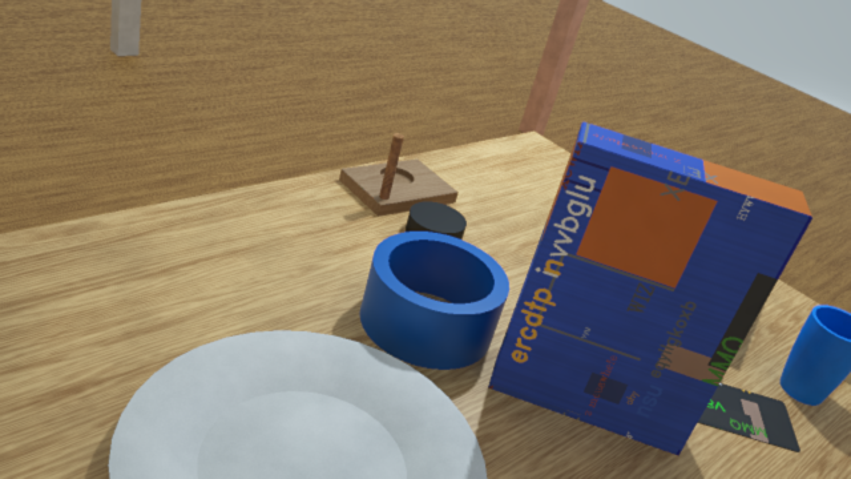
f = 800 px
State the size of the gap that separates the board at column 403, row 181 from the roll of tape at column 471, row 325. 0.097 m.
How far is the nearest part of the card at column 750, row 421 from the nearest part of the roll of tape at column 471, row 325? 0.140 m.
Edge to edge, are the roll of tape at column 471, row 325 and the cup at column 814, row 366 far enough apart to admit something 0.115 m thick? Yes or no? Yes.
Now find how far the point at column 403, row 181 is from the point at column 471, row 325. 0.252 m.
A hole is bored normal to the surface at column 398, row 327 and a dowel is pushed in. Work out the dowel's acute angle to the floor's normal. 90 deg.
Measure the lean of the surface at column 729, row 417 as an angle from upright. 90 deg.
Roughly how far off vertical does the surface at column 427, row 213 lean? 90 deg.
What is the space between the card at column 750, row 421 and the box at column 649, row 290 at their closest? 0.009 m.
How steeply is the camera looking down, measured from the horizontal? 31 deg.
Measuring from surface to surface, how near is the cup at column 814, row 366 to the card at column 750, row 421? 0.014 m.
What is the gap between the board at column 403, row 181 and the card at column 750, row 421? 0.254 m.
